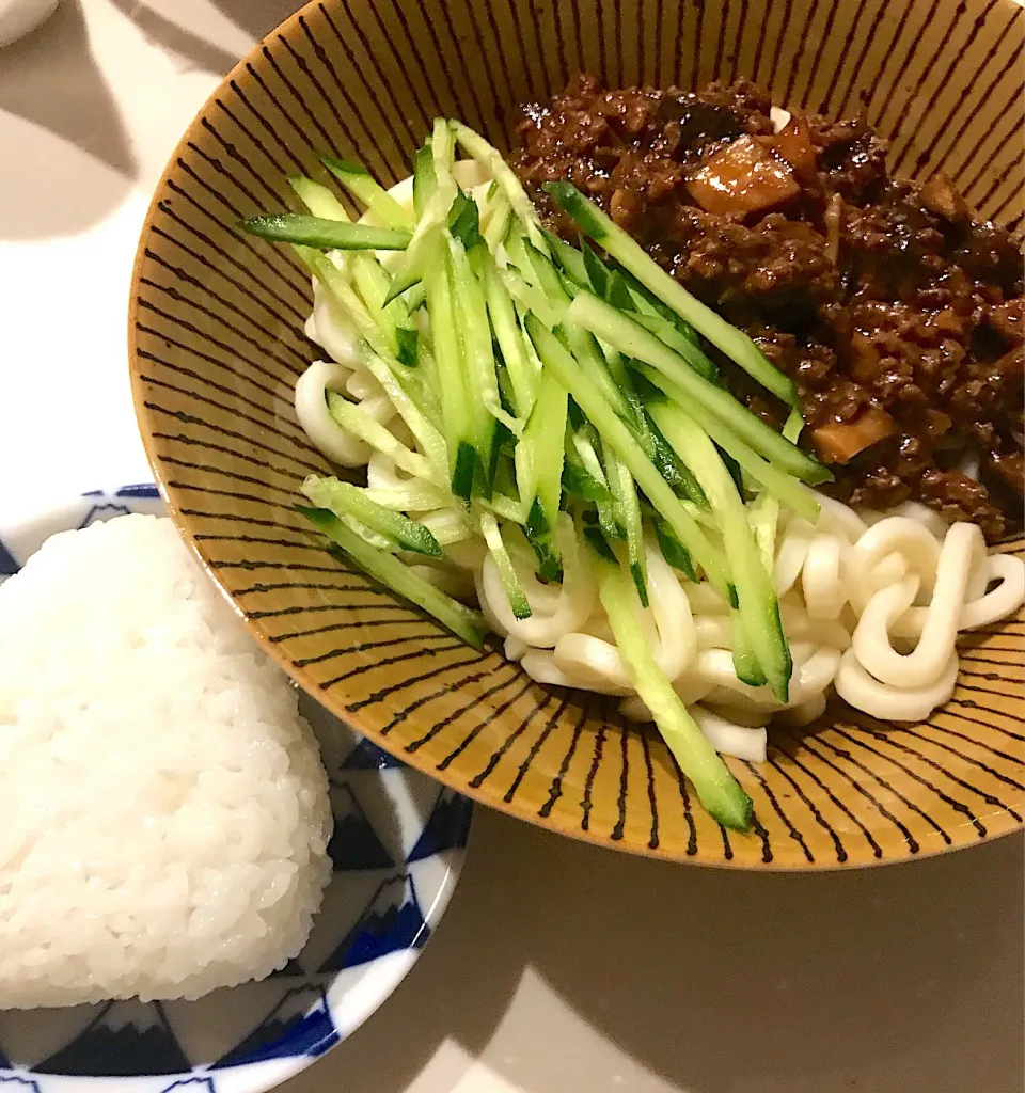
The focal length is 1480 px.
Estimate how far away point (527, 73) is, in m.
0.322
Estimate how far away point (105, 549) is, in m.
0.322
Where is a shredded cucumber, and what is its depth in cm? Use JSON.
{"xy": [630, 454], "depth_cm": 27.7}
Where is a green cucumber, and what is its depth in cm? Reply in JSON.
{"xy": [735, 547], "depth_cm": 27.7}
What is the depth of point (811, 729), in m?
0.292
